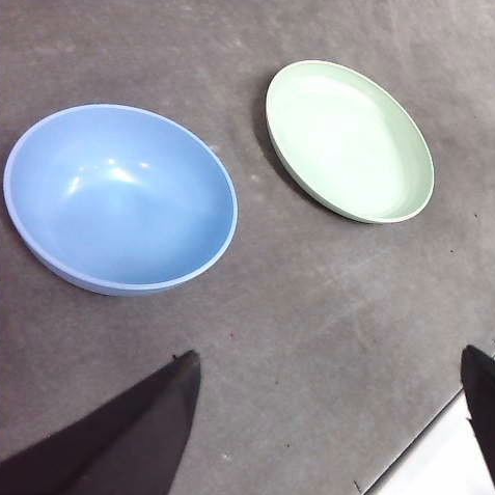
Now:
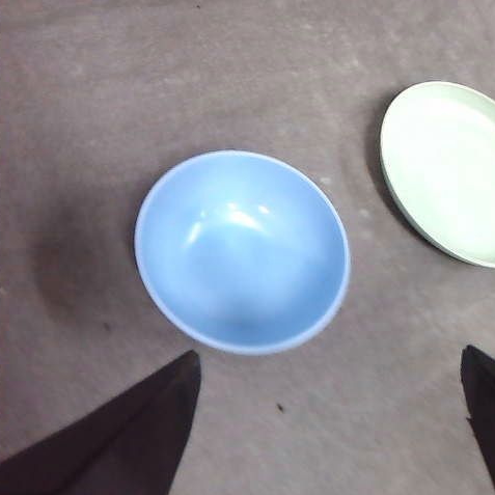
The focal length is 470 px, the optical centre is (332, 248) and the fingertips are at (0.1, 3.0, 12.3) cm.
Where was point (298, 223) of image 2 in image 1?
[185, 179]
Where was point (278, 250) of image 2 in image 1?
[165, 207]
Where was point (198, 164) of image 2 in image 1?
[72, 115]
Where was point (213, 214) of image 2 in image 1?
[93, 170]
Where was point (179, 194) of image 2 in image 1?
[52, 146]
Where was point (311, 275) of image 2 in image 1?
[199, 227]
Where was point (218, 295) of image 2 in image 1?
[101, 248]
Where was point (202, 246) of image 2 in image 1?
[82, 201]
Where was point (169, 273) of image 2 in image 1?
[45, 223]
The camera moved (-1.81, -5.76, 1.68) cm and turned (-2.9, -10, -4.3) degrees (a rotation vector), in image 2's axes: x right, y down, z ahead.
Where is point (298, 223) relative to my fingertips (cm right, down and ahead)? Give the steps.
Match in image 1: (185, 179)
Lens distortion: small
With the camera's turn undone = (185, 179) rotated by (2.9, 10, 4.3) degrees = (276, 150)
Disparity in y = 150 - 223 = -73 px
Pixels from centre = 150 - 248 = -98 px
Depth = (focal length * move down - pixels from centre * move ahead) / disparity = (470 * (-5.76) - (-98) * 1.68) / (-73) = (-2707.2 - (-164.64)) / (-73) = -2542.56 / (-73) = 34.8 cm
Right of the camera = (x - centre x) * depth / focal length = (298 - 332) * 34.8 / 470 = -2.5 cm
Down from the camera = (y - centre y) * depth / focal length = (223 - 248) * 34.8 / 470 = -1.9 cm
From the fingertips = (right, down, depth) - fingertips = (-2.5, -1.9, 34.8) - (0.1, 3.0, 12.3) = (-2.6, -4.9, 22.5) cm
Between the fingers? no
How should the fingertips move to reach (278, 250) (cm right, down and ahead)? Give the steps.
Match in image 1: (165, 207)
Lens distortion: small
With the camera's turn undone = (165, 207) rotated by (2.9, 10, 4.3) degrees = (256, 176)
Disparity in y = 176 - 250 = -74 px
Pixels from centre = 176 - 248 = -72 px
Depth = (focal length * move down - pixels from centre * move ahead) / disparity = (470 * (-5.76) - (-72) * 1.68) / (-74) = (-2707.2 - (-120.96)) / (-74) = -2586.24 / (-74) = 34.9 cm
Right of the camera = (x - centre x) * depth / focal length = (278 - 332) * 34.9 / 470 = -4.0 cm
Down from the camera = (y - centre y) * depth / focal length = (250 - 248) * 34.9 / 470 = 0.1 cm
From the fingertips = (right, down, depth) - fingertips = (-4.0, 0.1, 34.9) - (0.1, 3.0, 12.3) = (-4.1, -2.9, 22.6) cm
Between the fingers? no
